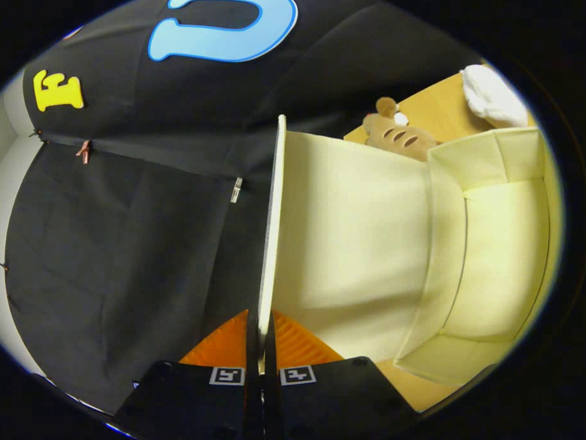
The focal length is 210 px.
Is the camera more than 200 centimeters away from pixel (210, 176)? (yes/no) No.
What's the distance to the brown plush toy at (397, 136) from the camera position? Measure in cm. 36.0
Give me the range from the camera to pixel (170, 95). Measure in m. 0.427
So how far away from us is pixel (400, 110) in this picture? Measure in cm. 42.3
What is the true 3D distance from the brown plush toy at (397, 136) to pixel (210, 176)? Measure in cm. 68.2
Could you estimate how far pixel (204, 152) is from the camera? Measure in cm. 71.5
